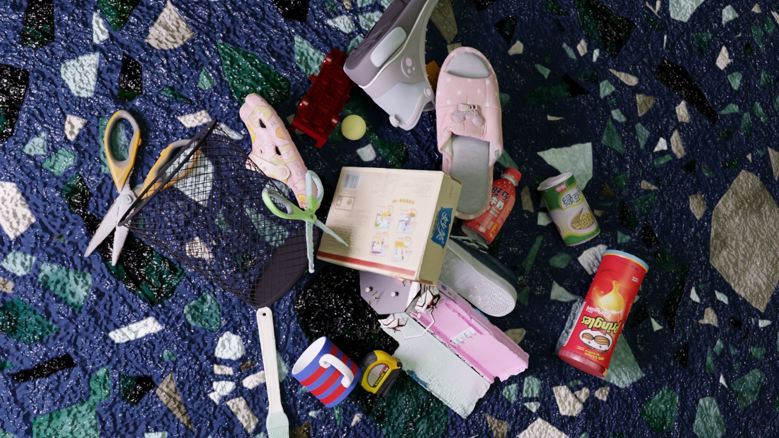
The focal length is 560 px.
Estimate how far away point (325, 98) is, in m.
0.840
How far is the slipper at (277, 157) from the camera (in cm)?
83.4
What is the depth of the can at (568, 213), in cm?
100.1
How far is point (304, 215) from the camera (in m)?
0.751
